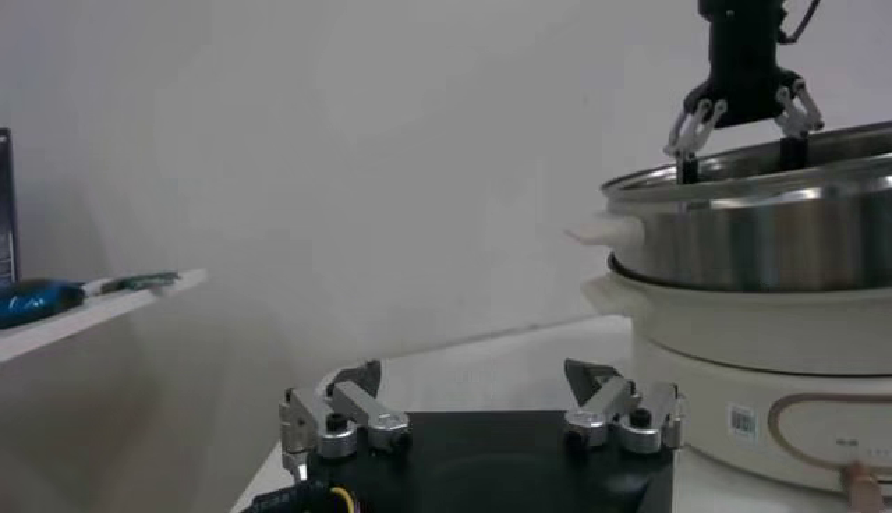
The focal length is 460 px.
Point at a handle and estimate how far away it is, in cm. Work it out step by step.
Pixel: (615, 230)
Opposite edges: (580, 227), (643, 233)
Span in pixels = sqrt((643 - 580)^2 + (233 - 227)^2) = 63 px
Actual span ≈ 4.9 cm
Depth = focal length * actual span / span in pixels = 460 * 4.9 / 63 = 35.8 cm
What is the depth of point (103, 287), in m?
0.56
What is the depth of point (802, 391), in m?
0.28
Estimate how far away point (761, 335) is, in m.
0.29
